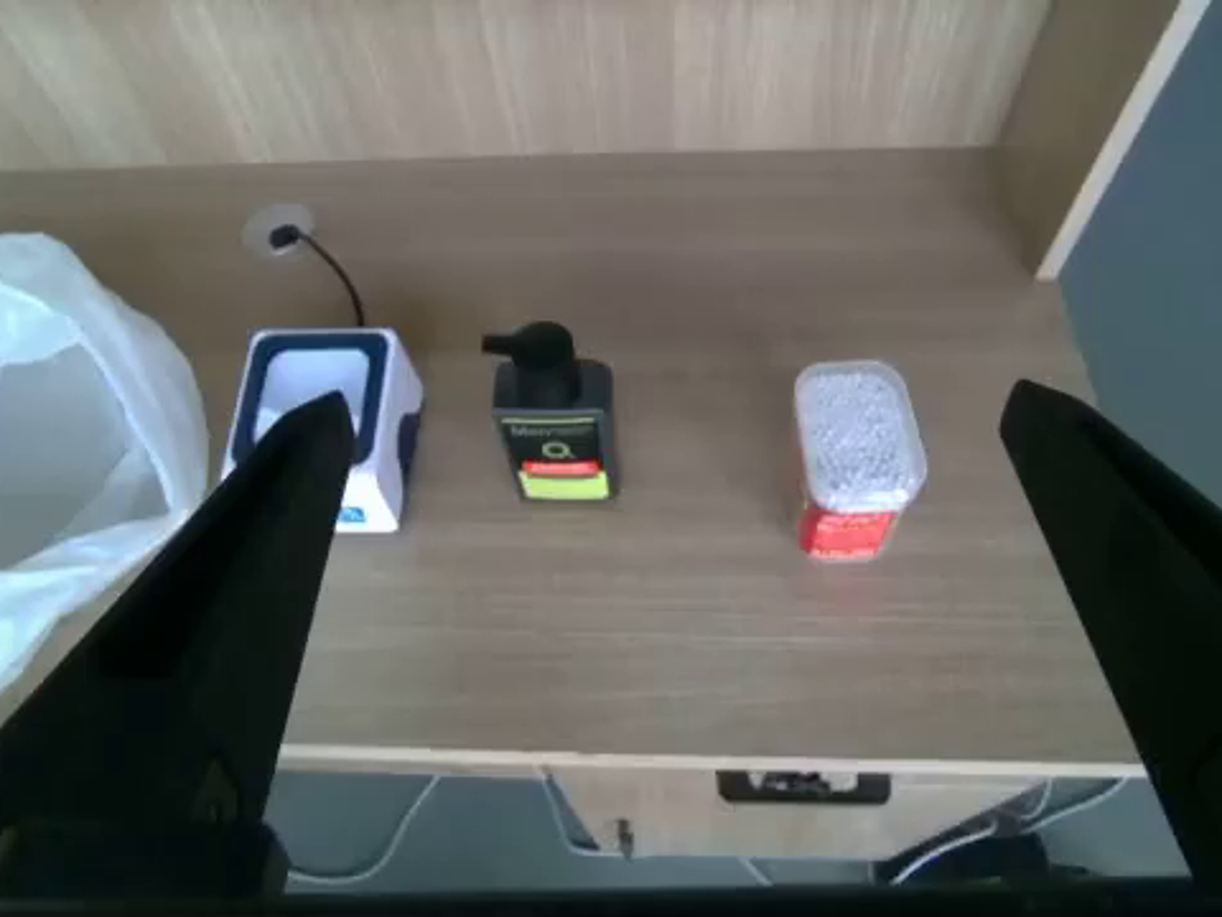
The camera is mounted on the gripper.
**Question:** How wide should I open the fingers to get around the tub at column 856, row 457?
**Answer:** 6.2 cm.

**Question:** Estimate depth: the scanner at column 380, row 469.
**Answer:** 46.8 cm.

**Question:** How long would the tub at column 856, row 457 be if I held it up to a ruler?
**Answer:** 11.0 cm.

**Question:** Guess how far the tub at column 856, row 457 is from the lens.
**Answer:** 43.4 cm.

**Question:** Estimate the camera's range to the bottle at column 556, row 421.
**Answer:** 42.5 cm.

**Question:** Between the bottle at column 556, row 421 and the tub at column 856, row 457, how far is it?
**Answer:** 15.7 cm.

